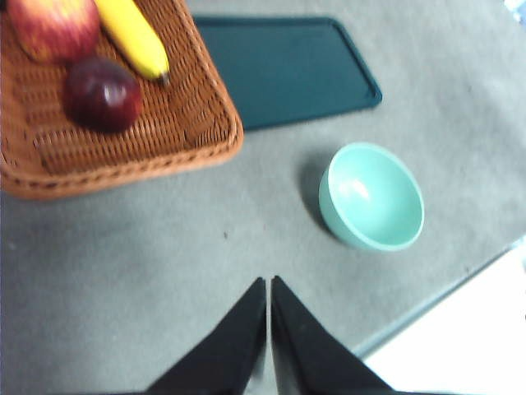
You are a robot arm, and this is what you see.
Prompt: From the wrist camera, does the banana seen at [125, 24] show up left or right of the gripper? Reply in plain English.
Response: Horizontally, the banana seen at [125, 24] is offset from the gripper to the left.

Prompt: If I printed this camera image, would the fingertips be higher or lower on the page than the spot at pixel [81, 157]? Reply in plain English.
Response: In the camera image, the fingertips appear lower than the spot at pixel [81, 157].

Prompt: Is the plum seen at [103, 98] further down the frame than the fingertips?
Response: No.

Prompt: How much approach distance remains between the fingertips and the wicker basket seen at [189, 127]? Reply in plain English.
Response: In the pointing direction, the distance still to close between the jaws and the wicker basket seen at [189, 127] is 26.9 cm.

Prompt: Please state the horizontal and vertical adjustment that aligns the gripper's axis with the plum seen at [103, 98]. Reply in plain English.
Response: To center the plum seen at [103, 98] on the tool axis, the gripper moves 13.3 cm to the left and 4.1 cm up.

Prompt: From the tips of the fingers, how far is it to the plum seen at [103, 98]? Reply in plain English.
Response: The distance separating the plum seen at [103, 98] from the fingertips is 24.5 cm.

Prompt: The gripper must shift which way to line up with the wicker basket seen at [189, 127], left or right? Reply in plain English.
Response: From the hand's current position, the wicker basket seen at [189, 127] is to the left.

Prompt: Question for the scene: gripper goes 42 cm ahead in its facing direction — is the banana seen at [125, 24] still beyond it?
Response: no

